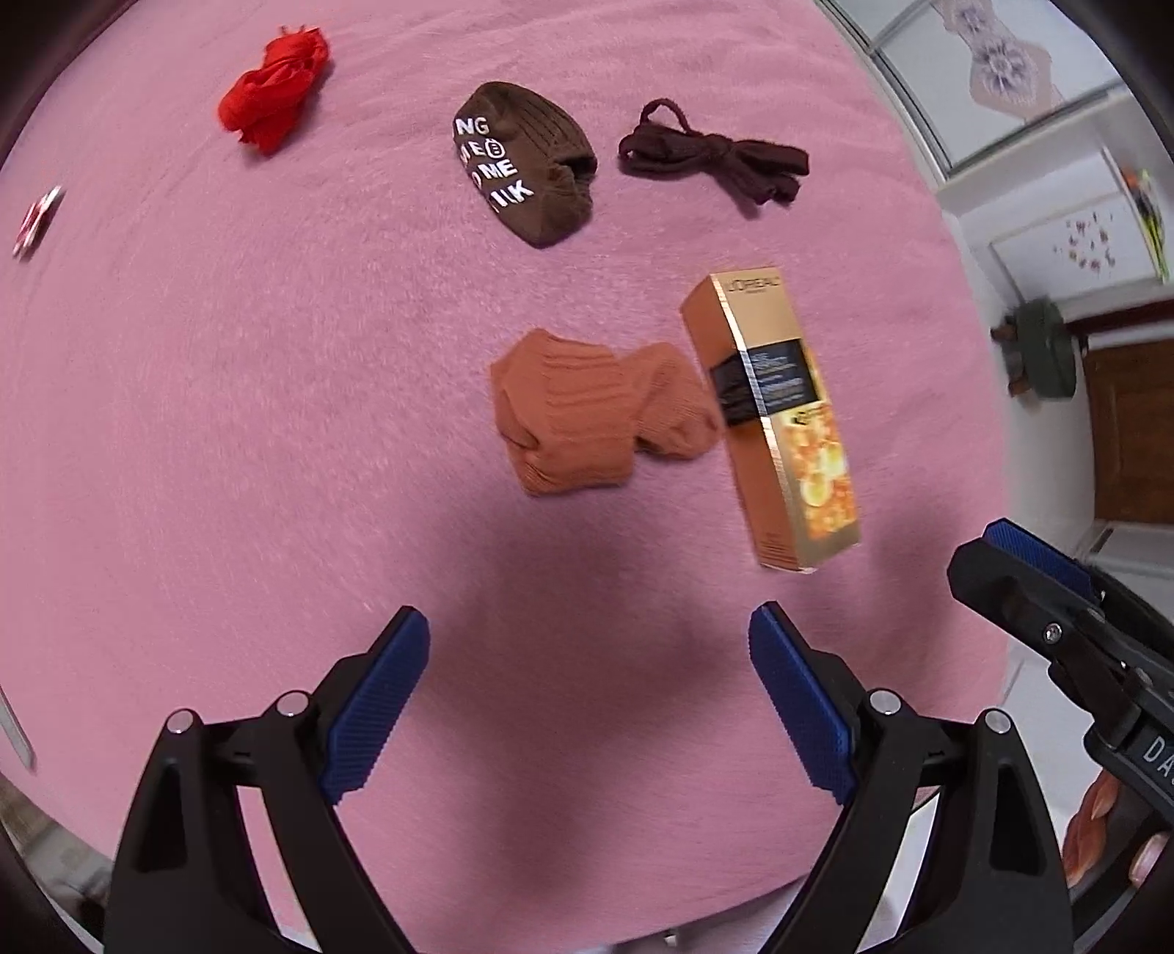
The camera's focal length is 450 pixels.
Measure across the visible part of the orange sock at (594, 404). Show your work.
Actual size ≈ 8.1 cm
Edges: (494, 420), (710, 387)
Size in pixels = √((710 - 494)² + (420 - 387)²) = 219 px
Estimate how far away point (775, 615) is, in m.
0.101
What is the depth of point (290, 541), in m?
0.157
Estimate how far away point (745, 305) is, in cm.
15.8
